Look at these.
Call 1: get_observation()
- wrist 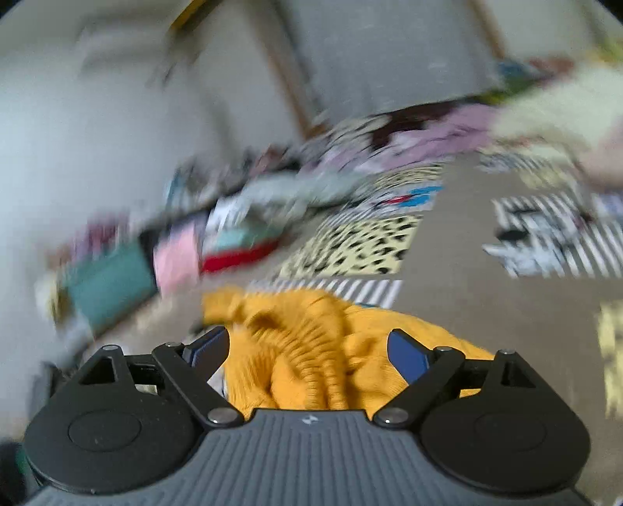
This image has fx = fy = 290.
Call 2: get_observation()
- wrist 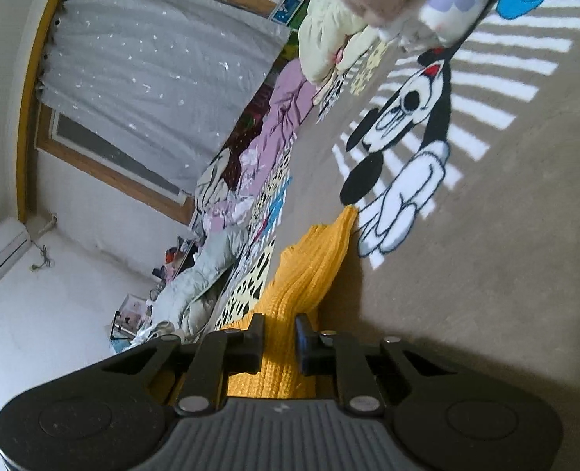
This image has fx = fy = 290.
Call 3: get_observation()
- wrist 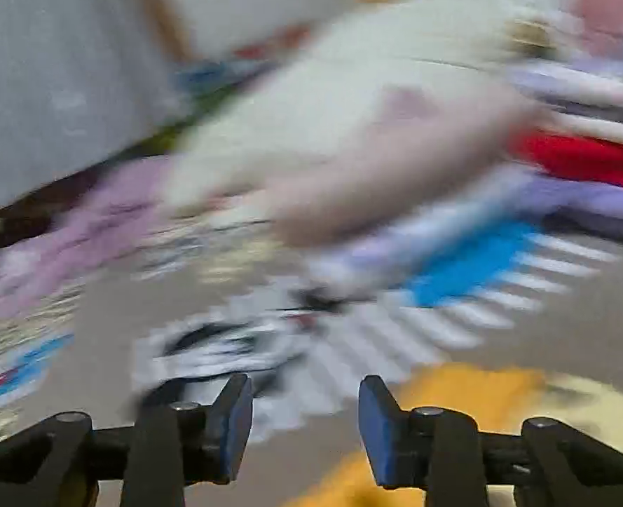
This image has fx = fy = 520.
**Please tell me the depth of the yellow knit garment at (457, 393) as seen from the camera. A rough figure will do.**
25 cm

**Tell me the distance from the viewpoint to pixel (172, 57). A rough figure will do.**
160 cm

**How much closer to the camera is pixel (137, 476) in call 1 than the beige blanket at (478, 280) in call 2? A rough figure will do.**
7 cm

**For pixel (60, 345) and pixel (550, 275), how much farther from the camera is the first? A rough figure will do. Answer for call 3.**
34 cm

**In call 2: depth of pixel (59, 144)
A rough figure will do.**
170 cm

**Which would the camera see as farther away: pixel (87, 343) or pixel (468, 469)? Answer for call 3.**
Pixel (87, 343)

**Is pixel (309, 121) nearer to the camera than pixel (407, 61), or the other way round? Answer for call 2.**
Pixel (407, 61)

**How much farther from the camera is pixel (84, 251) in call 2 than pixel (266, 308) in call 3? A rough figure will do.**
162 cm

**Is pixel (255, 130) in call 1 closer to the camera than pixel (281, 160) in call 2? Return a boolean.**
False

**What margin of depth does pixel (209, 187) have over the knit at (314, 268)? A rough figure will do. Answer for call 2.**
131 cm

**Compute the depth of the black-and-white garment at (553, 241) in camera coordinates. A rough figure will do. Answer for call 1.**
31 cm

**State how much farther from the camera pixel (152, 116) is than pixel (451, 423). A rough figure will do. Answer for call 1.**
182 cm

